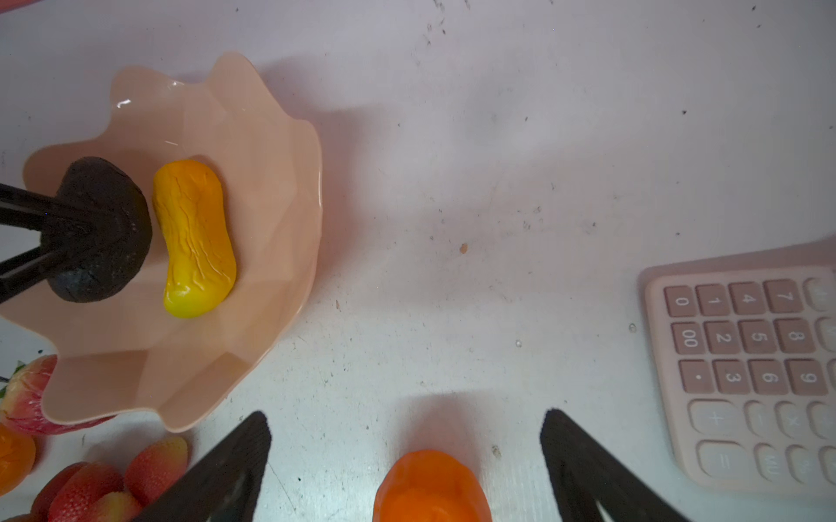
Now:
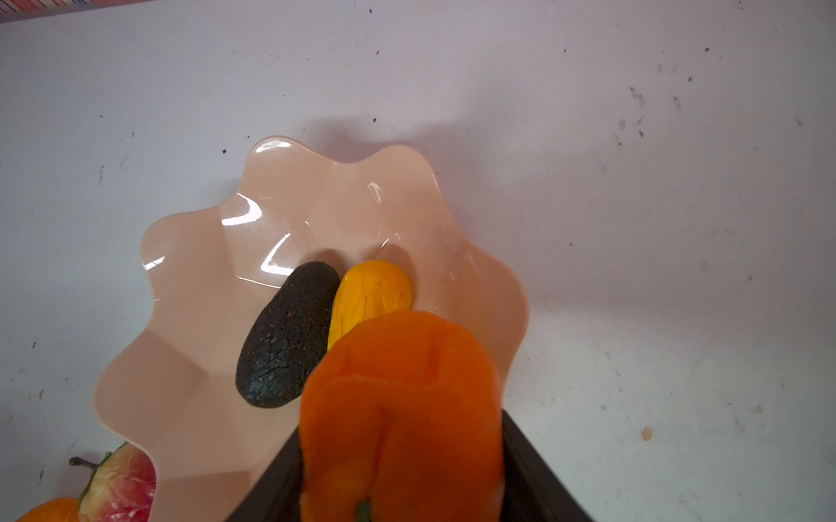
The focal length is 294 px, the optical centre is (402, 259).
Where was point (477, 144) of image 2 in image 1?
[322, 65]
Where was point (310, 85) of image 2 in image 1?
[183, 46]
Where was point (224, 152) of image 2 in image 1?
hidden
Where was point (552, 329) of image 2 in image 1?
[390, 191]
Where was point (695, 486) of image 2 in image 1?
[499, 275]
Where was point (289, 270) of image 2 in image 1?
hidden
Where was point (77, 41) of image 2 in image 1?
out of view
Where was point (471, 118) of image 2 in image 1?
[316, 46]
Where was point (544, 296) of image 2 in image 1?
[382, 168]
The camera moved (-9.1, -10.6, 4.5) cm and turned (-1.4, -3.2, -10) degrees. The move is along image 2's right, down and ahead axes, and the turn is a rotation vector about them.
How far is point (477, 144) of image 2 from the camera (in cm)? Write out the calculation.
In image 1: (322, 65)
Lens distortion: small, but non-square pixels can throw off triangulation
Estimated depth ≈ 23.9 cm
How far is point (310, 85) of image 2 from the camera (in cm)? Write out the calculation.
In image 1: (183, 46)
Lens distortion: small, but non-square pixels can throw off triangulation
Estimated depth ≈ 28.0 cm
